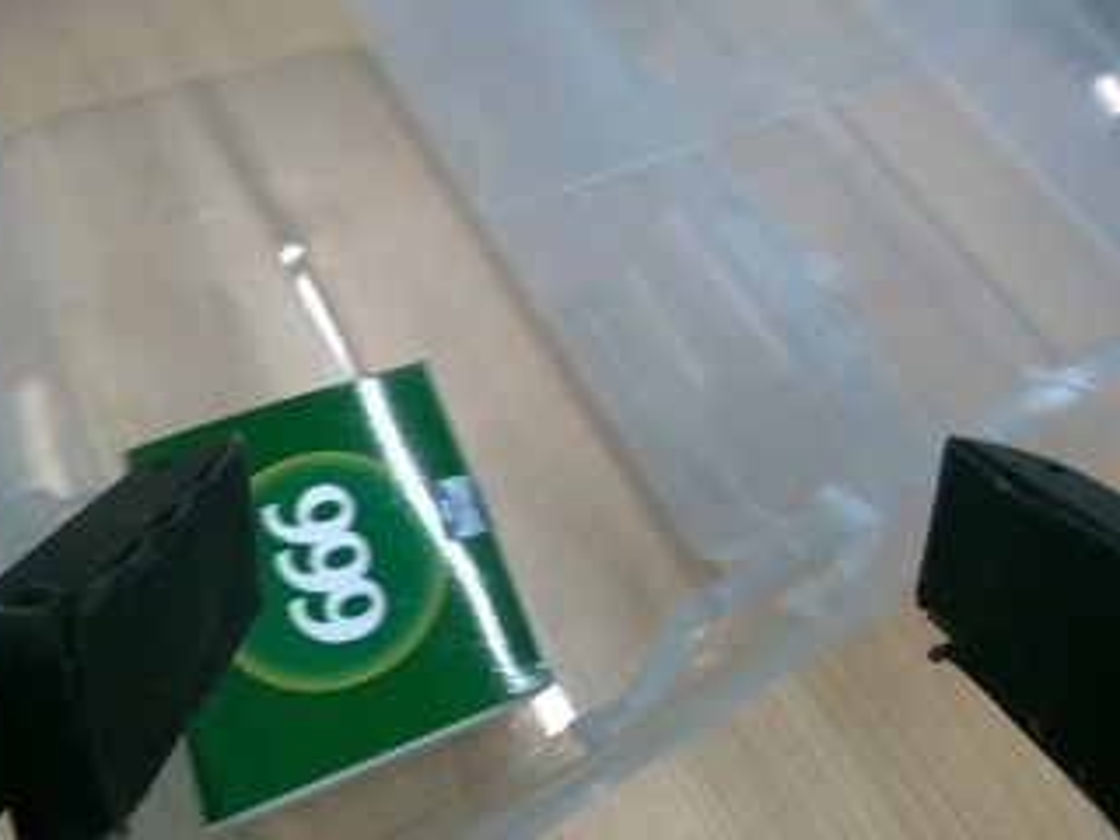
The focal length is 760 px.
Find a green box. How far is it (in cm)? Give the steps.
Pixel: (390, 649)
Edges: (246, 413), (382, 758)
Span in the image = sqrt((382 - 246)**2 + (758 - 413)**2) = 371 px
Actual span ~ 9.3 cm
Distance from the camera = focal length * actual span / span in the image = 760 * 9.3 / 371 = 19.1 cm
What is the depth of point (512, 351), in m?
0.297
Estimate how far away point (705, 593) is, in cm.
26.5
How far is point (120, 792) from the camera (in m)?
0.065
